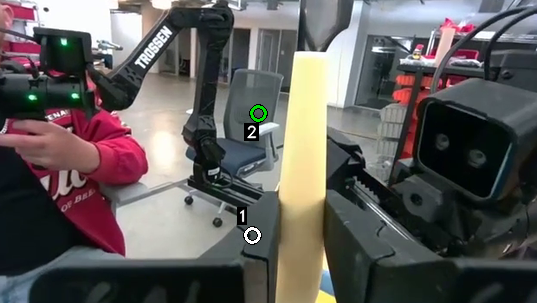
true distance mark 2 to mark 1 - 208 centimeters.
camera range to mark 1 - 7 centimeters.
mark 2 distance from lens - 213 centimeters.
